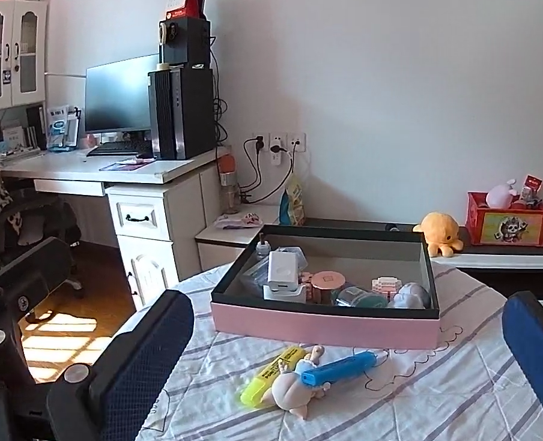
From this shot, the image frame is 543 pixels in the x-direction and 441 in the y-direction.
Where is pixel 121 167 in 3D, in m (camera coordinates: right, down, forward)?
(-0.627, -0.203, 1.436)

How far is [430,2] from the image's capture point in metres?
1.231

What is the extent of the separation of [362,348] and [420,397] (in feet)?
0.347

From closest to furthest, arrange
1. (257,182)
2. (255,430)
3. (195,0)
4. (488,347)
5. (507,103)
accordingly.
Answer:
(255,430), (488,347), (507,103), (195,0), (257,182)

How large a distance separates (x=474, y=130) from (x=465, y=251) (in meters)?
0.522

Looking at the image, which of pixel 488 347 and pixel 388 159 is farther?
pixel 388 159

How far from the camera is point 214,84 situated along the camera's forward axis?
1658 millimetres

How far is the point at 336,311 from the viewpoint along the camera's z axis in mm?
416

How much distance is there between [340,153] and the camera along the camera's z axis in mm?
1573

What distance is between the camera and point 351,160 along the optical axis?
1.568 meters

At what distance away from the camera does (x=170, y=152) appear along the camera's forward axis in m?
1.477

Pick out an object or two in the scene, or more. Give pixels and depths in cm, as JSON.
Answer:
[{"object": "yellow highlighter", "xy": [271, 377], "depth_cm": 37.2}, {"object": "blue highlighter", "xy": [340, 368], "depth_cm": 35.5}, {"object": "low cabinet", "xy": [503, 260], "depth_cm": 116.1}, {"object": "pink box", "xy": [322, 326], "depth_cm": 42.7}]

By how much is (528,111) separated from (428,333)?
1.356m

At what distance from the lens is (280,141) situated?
1647 millimetres

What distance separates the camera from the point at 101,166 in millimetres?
1494

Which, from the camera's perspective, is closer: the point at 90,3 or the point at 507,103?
the point at 507,103

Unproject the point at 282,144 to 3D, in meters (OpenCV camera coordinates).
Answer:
(0.044, -0.339, 1.649)

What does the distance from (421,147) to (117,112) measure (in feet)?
4.846
